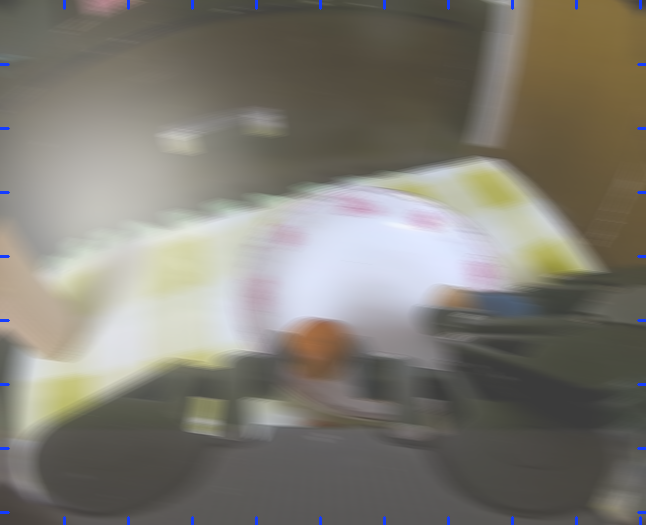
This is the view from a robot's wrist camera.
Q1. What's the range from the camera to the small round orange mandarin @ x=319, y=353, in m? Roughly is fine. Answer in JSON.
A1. {"value_m": 0.14}

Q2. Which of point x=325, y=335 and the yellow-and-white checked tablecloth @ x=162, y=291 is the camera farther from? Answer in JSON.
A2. {"value": "yellow-and-white checked tablecloth @ x=162, y=291"}

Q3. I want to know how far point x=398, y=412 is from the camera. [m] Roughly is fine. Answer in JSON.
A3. {"value_m": 0.07}

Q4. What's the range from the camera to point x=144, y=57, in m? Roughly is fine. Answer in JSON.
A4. {"value_m": 0.16}

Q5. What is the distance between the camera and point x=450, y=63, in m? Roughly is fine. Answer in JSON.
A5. {"value_m": 0.23}

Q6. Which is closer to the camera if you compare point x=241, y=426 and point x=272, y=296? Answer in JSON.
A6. {"value": "point x=241, y=426"}

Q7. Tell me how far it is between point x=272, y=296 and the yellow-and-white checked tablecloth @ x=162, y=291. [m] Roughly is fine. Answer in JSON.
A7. {"value_m": 0.10}

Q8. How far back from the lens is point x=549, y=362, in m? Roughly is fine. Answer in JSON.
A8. {"value_m": 0.07}

